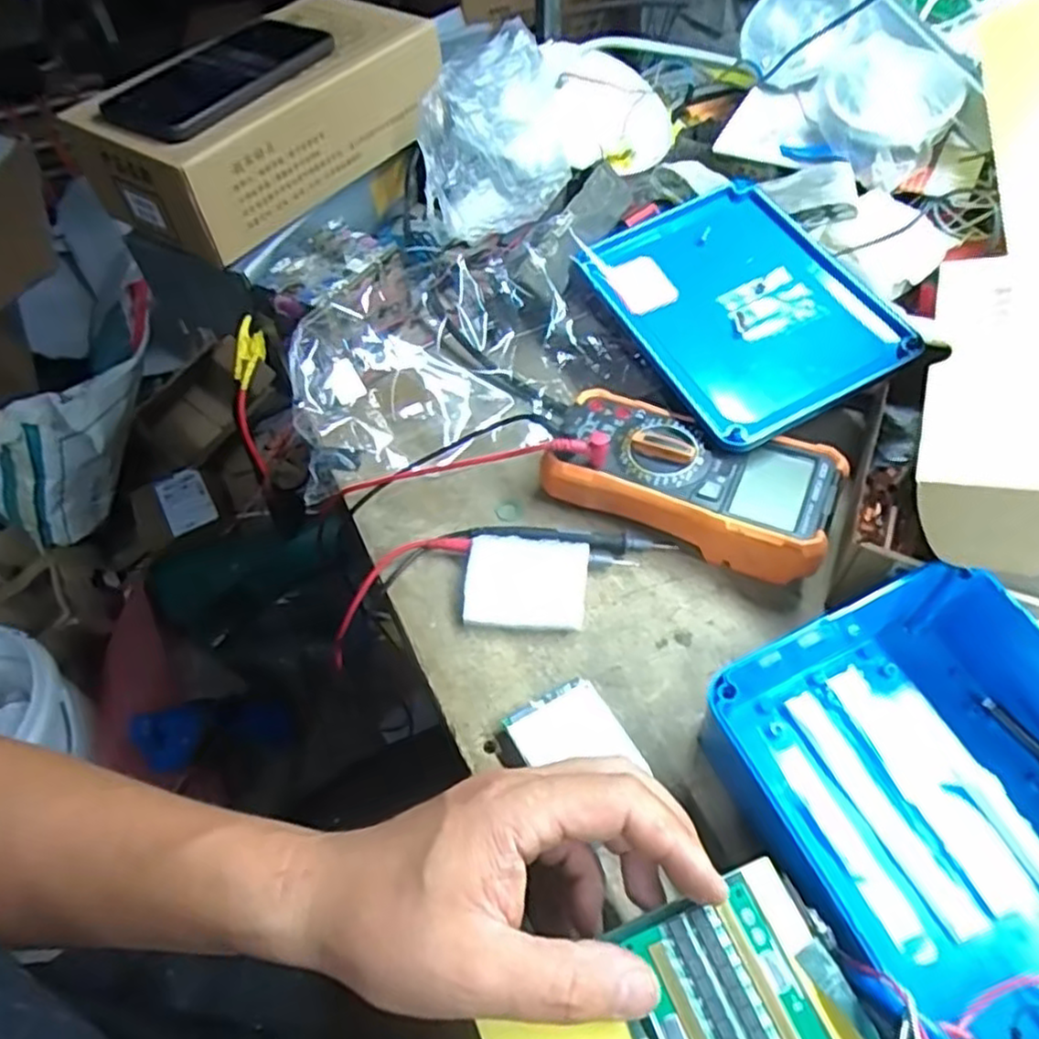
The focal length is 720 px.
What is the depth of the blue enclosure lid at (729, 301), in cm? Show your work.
Edges: (675, 207), (832, 409)
Real size ≈ 17.2 cm
Apparent size = √((832 - 675)² + (409 - 207)²) = 256 px
Distance = focal length × real size / apparent size = 720 × 17.2 / 256 = 48.4 cm
